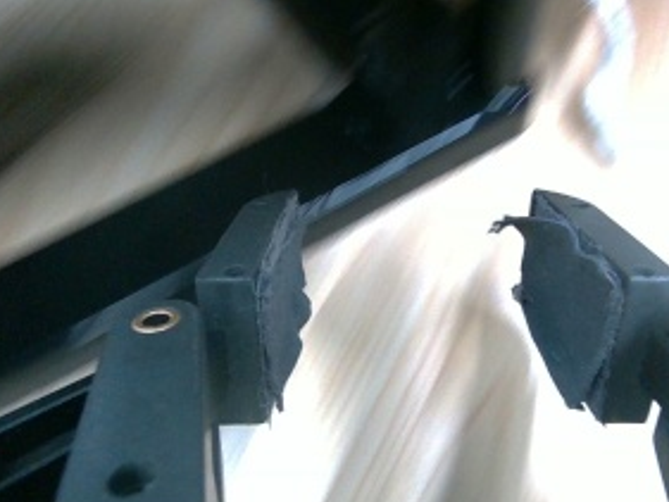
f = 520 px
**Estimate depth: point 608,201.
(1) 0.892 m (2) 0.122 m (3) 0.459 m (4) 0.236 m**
(2) 0.122 m

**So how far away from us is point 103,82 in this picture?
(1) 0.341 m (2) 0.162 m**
(2) 0.162 m

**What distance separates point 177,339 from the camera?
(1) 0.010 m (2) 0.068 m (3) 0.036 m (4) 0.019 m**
(2) 0.068 m

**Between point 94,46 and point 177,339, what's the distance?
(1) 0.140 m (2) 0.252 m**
(1) 0.140 m

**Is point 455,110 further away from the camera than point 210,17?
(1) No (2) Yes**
(1) No

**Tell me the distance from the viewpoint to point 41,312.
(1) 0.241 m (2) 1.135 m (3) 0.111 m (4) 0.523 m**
(3) 0.111 m

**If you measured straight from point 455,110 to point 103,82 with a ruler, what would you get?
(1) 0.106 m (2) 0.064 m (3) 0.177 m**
(1) 0.106 m

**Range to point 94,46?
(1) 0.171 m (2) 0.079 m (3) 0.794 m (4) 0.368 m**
(1) 0.171 m

